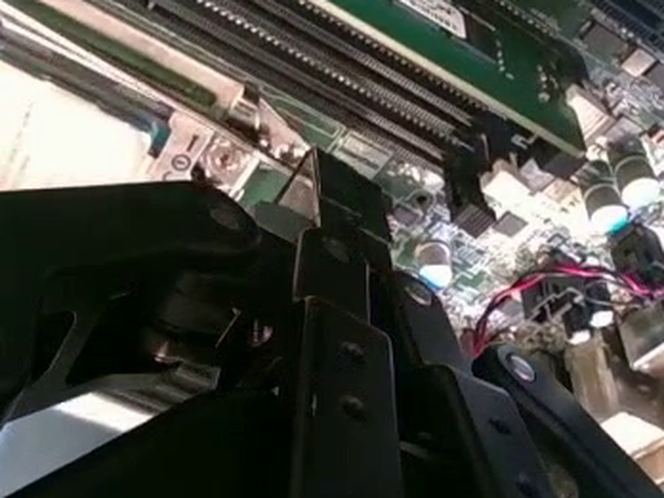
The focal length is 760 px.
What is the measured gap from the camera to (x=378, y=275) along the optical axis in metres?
0.12

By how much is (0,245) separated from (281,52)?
0.266 feet

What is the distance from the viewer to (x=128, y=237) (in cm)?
9.4

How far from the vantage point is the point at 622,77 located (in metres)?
0.15

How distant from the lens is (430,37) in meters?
0.12

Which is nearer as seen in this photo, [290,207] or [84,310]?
[84,310]

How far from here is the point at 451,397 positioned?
94 millimetres

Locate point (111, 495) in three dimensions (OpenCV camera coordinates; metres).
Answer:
(-0.020, 0.022, 0.067)

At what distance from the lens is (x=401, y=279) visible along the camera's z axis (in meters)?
0.13

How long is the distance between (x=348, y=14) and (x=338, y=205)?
3.7 centimetres

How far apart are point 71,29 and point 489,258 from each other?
10.9cm

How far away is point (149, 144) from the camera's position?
160mm

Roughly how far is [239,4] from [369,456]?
93mm

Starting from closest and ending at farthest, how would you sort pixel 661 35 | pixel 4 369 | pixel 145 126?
pixel 4 369 < pixel 661 35 < pixel 145 126

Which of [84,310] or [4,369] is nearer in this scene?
[4,369]

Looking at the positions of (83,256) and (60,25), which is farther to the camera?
(60,25)

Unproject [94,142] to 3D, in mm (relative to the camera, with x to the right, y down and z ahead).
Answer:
(-51, -23, 159)

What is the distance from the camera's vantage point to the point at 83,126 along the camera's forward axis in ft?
0.51

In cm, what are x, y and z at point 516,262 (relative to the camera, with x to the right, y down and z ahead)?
(4.5, 0.3, 18.8)

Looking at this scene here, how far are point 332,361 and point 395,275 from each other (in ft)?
0.13

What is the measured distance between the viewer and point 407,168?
6.67 inches

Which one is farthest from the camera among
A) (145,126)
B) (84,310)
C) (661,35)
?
(145,126)
